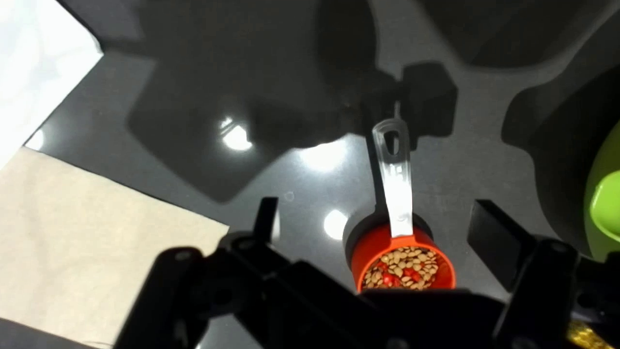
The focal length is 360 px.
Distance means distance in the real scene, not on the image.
[INFO] est. distance the spot at pixel (454, 223) to the spot at pixel (169, 232): 194 mm
[INFO] depth at the spot at pixel (560, 91): 220 mm
[INFO] the spot at pixel (131, 330)/the spot at pixel (165, 191) farther from lens: The spot at pixel (165, 191)
[INFO] the spot at pixel (131, 330) distance from the spot at pixel (327, 63): 170 mm
[INFO] the spot at pixel (169, 232) depth from viewpoint: 237 mm
[INFO] the spot at pixel (327, 63) distance to camera: 208 mm
